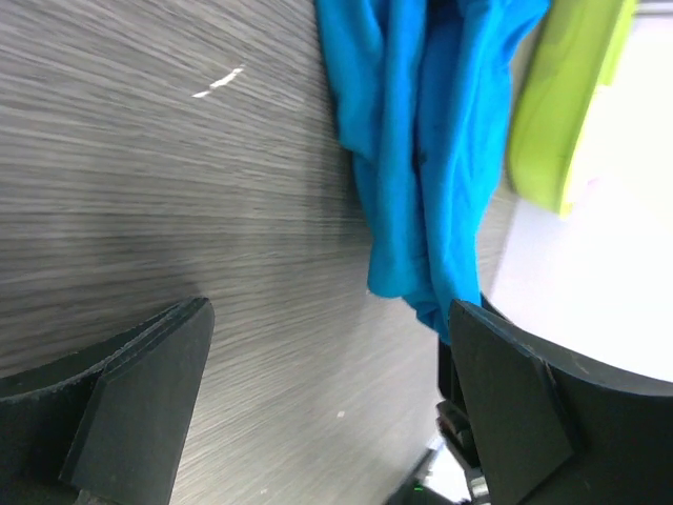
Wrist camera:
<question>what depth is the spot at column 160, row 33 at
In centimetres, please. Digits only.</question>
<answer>11.3</answer>
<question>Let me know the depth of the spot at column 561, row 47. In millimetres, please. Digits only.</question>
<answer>465</answer>
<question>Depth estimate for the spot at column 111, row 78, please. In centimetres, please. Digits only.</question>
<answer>10.5</answer>
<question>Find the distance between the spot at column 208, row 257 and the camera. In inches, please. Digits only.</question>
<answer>5.9</answer>
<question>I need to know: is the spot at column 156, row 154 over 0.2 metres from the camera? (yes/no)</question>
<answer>no</answer>
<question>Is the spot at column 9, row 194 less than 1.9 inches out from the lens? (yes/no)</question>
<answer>no</answer>
